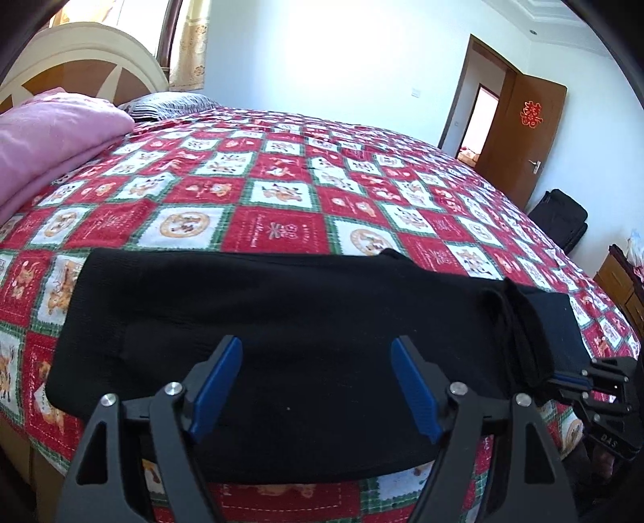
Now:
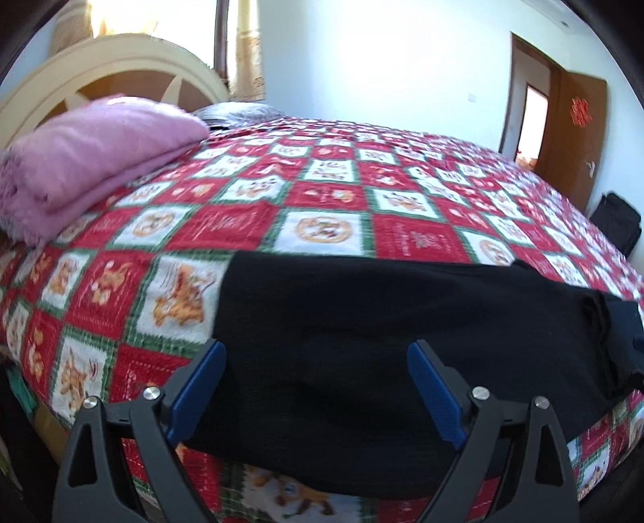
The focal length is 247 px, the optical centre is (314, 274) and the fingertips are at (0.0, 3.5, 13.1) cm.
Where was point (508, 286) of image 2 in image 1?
[361, 277]
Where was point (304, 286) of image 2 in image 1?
[131, 277]
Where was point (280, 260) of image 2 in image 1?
[120, 255]
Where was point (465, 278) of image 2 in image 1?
[300, 269]
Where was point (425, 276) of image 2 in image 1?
[238, 268]
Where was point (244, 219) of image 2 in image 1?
[124, 218]
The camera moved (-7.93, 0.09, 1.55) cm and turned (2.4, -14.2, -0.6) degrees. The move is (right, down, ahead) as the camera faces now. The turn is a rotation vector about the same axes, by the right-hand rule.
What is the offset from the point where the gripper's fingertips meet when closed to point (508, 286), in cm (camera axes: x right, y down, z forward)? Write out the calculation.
Match in image 1: (361, 277)
Lens distortion: too large to triangulate
Depth by eye ≈ 15.6 cm
Right of the camera ≈ 15.9 cm
Down from the camera ≈ 1.0 cm
From the fingertips = (right, down, depth) − fingertips = (15.9, 1.0, 15.6) − (0.0, 3.5, 13.1) = (15.9, -2.5, 2.5) cm
Between the fingers? no
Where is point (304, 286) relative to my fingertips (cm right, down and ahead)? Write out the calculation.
Match in image 1: (131, 277)
Lens distortion: too large to triangulate
Depth by eye ≈ 14.0 cm
Right of the camera = (x − centre x) × depth ÷ focal length = (304 − 314) × 14.0 ÷ 247 = -0.6 cm
Down from the camera = (y − centre y) × depth ÷ focal length = (286 − 274) × 14.0 ÷ 247 = 0.7 cm
From the fingertips = (right, down, depth) − fingertips = (-0.6, 0.7, 14.0) − (0.0, 3.5, 13.1) = (-0.6, -2.8, 0.9) cm
Between the fingers? no
